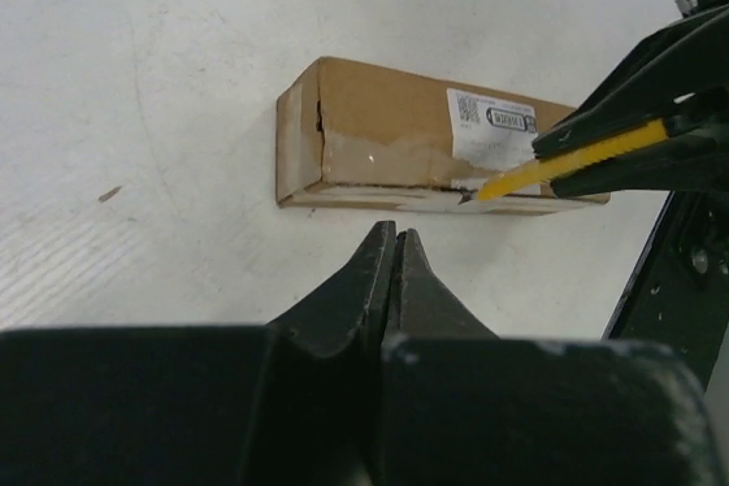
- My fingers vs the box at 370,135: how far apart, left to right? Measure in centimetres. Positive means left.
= 2.0
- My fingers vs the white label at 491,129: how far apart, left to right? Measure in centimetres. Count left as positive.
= -5.3
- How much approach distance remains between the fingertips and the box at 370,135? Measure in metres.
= 0.113
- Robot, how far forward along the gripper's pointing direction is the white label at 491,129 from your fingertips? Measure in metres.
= 0.151
